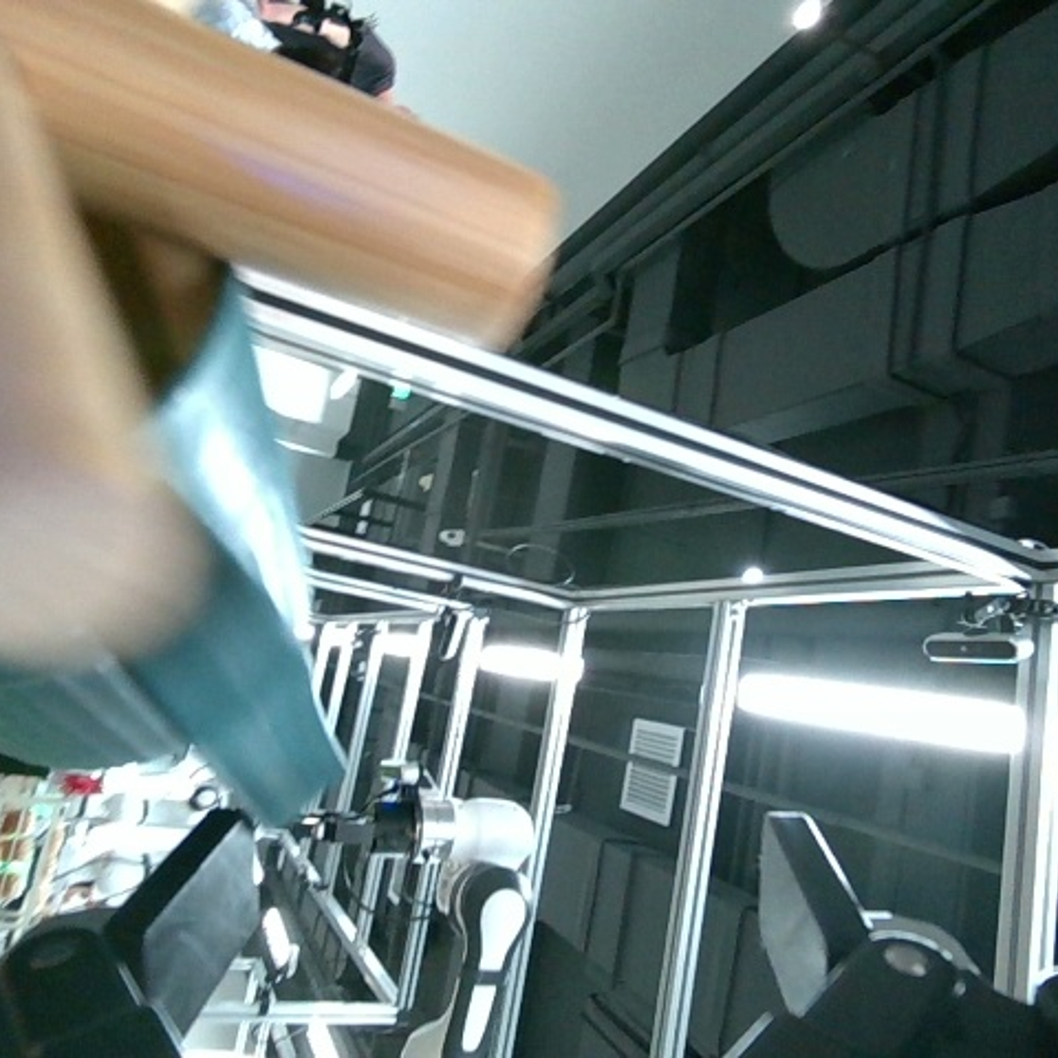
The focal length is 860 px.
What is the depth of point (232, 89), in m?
0.092
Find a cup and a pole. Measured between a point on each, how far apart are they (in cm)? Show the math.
Cup: at (186, 660), depth: about 11.1 cm
Pole: at (296, 175), depth: about 9.6 cm
Gap in the image plane: about 6.0 cm
Depth gap = 11.1 - 9.6 = 1.5 cm
Distance = sqrt(gap in the image plane^2 + depth gap^2) = sqrt(6.0^2 + 1.5^2) = 6.2 cm
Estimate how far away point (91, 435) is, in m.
0.090
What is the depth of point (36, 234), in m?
0.088
